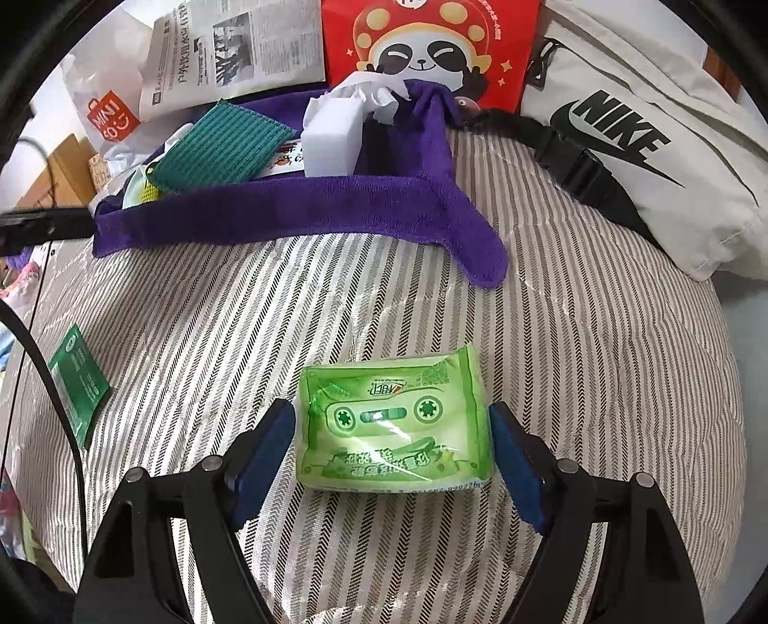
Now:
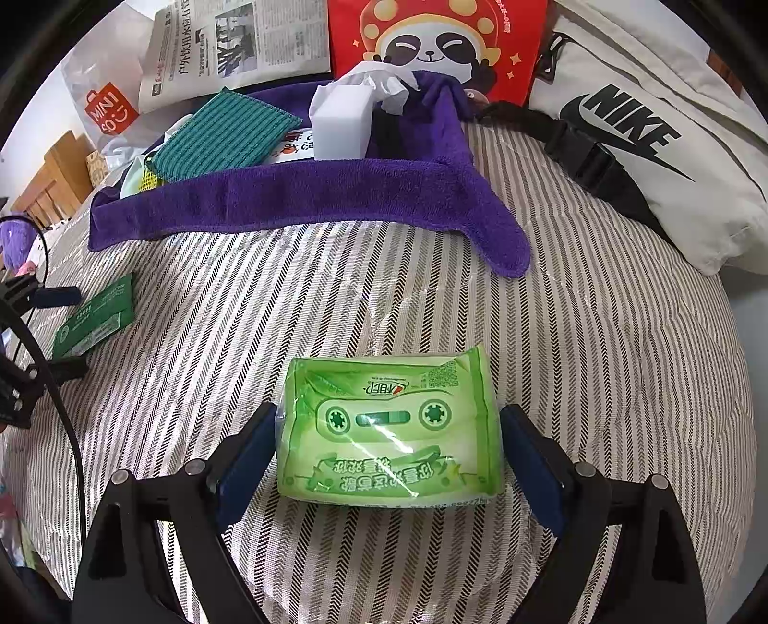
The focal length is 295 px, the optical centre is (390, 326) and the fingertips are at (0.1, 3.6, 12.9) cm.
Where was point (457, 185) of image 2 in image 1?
[436, 200]
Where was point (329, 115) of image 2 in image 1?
[318, 130]
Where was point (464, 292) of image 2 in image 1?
[441, 302]
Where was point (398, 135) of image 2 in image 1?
[388, 145]
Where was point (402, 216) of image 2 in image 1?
[386, 229]
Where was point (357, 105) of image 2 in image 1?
[346, 119]
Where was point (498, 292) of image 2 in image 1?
[474, 301]
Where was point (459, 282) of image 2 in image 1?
[437, 293]
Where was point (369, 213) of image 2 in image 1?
[356, 226]
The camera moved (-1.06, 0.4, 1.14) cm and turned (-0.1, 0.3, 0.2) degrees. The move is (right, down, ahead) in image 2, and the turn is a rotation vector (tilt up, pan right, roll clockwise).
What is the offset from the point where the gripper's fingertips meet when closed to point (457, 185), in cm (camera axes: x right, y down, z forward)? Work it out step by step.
Same point in image 1: (436, 200)
Lens distortion: too large to triangulate
Estimated depth ≈ 13.8 cm
Right of the camera ≈ 3.5 cm
Down from the camera ≈ -7.3 cm
Offset = (right, down, depth) - fingertips = (3.5, -7.3, 13.8) - (0.1, 3.6, 12.9) = (3.4, -10.9, 0.9) cm
Would closing now pinch that exact spot? no
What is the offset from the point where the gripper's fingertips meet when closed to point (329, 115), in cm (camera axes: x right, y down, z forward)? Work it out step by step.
Same point in image 1: (318, 130)
Lens distortion: too large to triangulate
Estimated depth ≈ 14.0 cm
Right of the camera ≈ -3.6 cm
Down from the camera ≈ -12.6 cm
Offset = (right, down, depth) - fingertips = (-3.6, -12.6, 14.0) - (0.1, 3.6, 12.9) = (-3.7, -16.2, 1.1) cm
Would closing now pinch that exact spot? no
